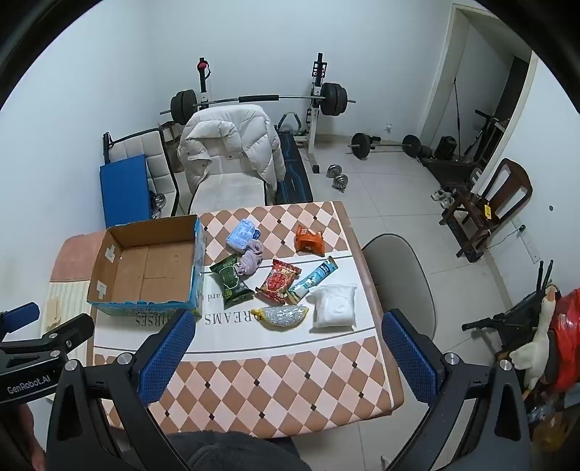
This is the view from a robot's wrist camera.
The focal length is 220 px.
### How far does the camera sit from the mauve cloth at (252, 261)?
roughly 597 millimetres

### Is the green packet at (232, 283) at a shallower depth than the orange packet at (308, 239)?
yep

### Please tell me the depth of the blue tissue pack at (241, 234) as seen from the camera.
roughly 645 millimetres

